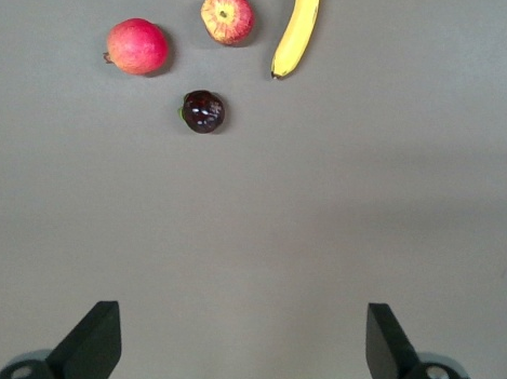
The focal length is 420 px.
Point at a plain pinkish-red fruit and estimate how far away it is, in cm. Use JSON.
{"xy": [137, 43], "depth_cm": 54.9}
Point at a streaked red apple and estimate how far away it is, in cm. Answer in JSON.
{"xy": [226, 10], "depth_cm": 54.5}
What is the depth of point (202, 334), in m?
0.690
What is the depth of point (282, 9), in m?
0.601
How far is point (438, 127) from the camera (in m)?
0.614
